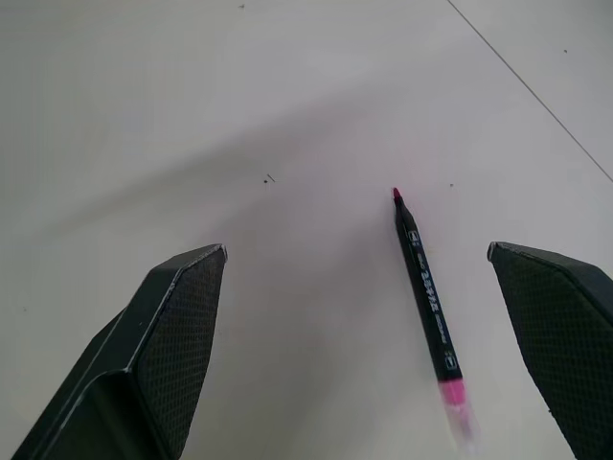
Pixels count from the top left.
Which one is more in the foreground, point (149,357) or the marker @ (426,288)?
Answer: Point (149,357) is nearer.
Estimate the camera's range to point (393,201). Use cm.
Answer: Approximately 22.5 cm.
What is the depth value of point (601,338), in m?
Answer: It's roughly 0.062 m from the lens.
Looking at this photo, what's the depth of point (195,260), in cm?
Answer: Approximately 8.1 cm.
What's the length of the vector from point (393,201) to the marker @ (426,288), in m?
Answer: ~0.057 m
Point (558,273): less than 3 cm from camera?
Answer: no
